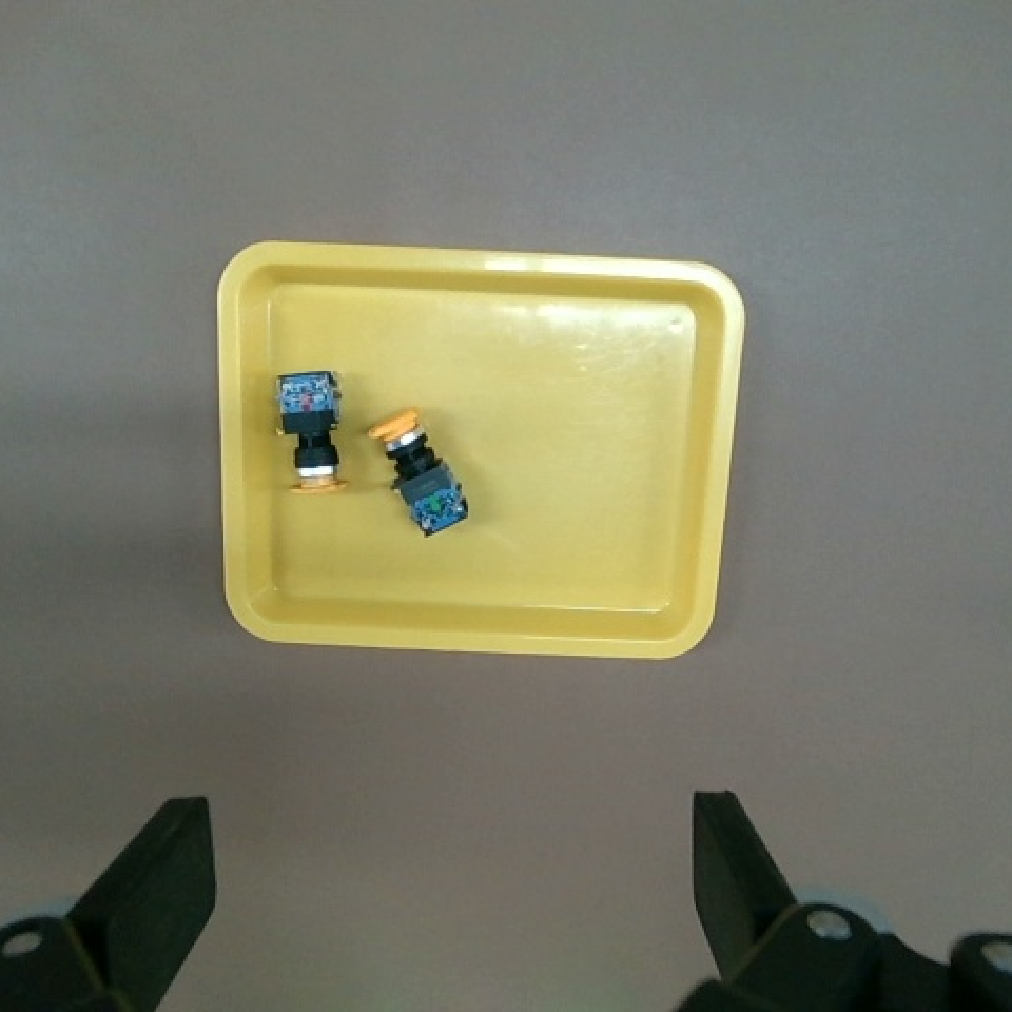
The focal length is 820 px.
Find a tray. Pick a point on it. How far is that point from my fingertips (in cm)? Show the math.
Where the fingertips would meet: at (452, 806), depth ≈ 16.4 cm
Tray: at (570, 380), depth ≈ 54.8 cm
Ahead = object depth − fingertip depth = 54.8 − 16.4 = 38.4 cm
Right of the fingertips ≈ 5.3 cm
Down from the fingertips ≈ -14.6 cm
Straight-line distance = √(ahead² + right² + down²) = √(38.4² + 5.3² + (-14.6)²) = 41.4 cm
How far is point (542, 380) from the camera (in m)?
0.548
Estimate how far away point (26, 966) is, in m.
0.099
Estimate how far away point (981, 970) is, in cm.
9.3
